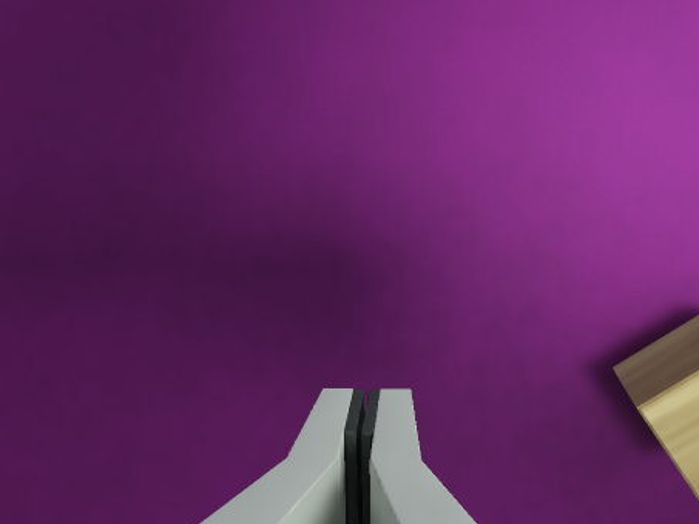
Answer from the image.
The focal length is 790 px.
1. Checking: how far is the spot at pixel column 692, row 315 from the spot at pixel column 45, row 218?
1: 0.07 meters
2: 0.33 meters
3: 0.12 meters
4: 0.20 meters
4
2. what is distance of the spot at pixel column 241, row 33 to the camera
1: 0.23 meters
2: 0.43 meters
1
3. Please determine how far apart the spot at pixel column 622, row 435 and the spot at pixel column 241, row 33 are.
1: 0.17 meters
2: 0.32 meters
1
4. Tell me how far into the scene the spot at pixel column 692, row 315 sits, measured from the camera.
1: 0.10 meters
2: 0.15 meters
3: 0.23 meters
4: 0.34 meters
3
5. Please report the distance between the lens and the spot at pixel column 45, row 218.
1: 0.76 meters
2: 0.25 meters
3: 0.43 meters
2
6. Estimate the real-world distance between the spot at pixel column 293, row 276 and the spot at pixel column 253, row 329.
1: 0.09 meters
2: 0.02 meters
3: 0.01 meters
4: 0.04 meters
2
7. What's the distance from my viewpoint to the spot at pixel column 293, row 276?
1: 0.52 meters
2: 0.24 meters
2
